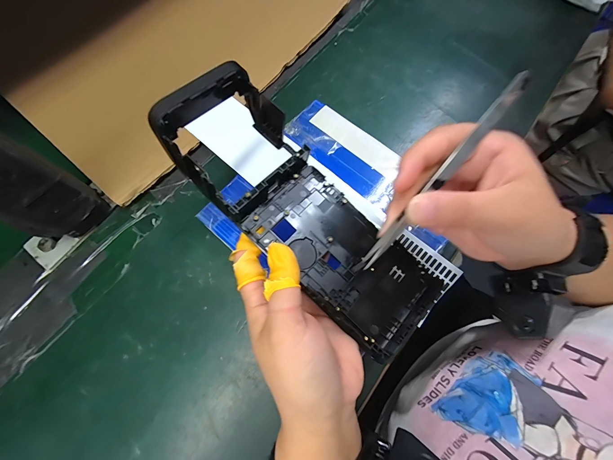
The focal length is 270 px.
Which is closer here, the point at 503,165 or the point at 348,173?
the point at 503,165

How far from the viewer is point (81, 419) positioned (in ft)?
0.75

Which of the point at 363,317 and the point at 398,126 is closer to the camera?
the point at 363,317

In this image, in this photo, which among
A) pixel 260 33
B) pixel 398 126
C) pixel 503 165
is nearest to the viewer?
pixel 503 165

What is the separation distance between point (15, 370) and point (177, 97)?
0.28m

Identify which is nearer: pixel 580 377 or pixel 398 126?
pixel 580 377

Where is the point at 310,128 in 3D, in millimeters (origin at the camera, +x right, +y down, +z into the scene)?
(5, -113, 304)

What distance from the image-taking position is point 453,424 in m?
0.19

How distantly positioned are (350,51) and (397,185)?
0.28 m

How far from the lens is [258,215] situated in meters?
0.20

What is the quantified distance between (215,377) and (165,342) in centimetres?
5.6

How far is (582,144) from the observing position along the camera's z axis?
494mm

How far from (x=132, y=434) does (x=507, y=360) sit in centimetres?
30.1

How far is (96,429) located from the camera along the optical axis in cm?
22.5

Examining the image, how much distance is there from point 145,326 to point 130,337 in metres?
0.01

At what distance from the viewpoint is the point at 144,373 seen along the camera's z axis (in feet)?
0.78

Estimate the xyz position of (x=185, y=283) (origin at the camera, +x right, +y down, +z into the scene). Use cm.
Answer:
(-11.6, 5.1, 26.1)

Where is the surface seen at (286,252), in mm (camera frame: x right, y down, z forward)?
(-12, 14, 166)

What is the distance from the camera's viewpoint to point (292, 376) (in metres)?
0.14

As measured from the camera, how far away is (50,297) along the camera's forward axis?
0.848 ft

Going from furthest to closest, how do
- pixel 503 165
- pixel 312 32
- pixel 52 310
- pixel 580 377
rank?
pixel 312 32 → pixel 52 310 → pixel 580 377 → pixel 503 165

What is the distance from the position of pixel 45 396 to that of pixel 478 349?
372mm

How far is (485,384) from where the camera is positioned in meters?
0.21
